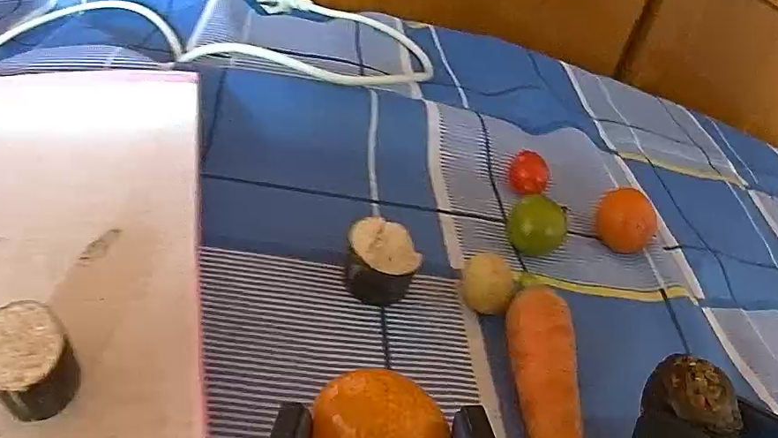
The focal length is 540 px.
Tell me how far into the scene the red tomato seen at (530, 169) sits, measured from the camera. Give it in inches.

13 inches

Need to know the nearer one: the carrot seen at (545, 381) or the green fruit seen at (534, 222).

the carrot

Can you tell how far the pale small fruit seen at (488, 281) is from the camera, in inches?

9 inches

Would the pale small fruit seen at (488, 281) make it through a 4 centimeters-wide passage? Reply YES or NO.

YES

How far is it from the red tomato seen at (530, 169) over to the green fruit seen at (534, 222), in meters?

0.06 meters

